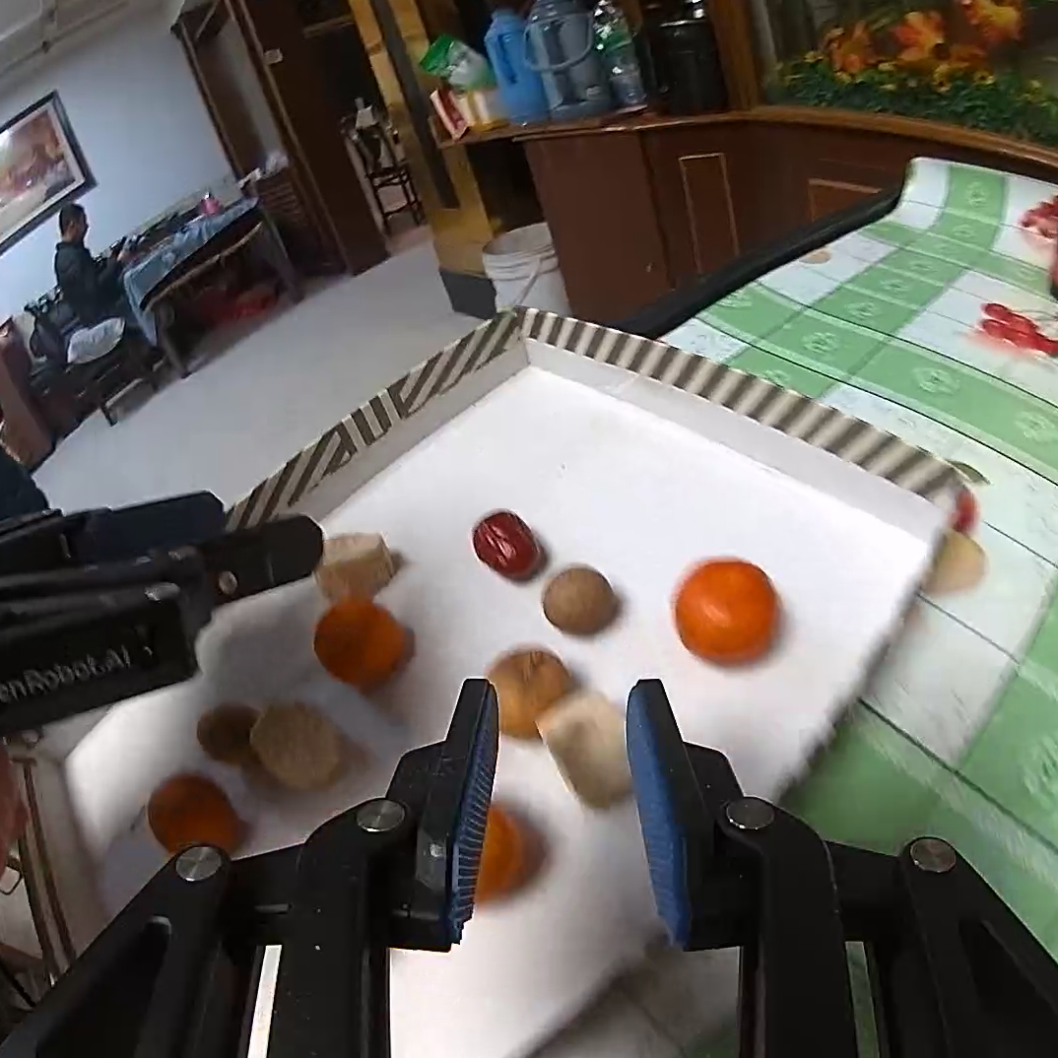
To reach the red date near (508,545), which is stationary, would the pale cut chunk near (592,749) move closer to the camera or farther from the camera?
farther

which way does the red date near (508,545) move in the image to get to the pale cut chunk near (592,749), up or down?
down

Does the brown nut near (579,599) have a width smaller than 2 in?
yep

So if the brown nut near (579,599) were to go to where the pale cut chunk near (592,749) is, what's that move in the camera's left/right, up/down and forward/back? [inches] No need to be exact. Use signs: + is right and up and forward.
[0, -1, -2]

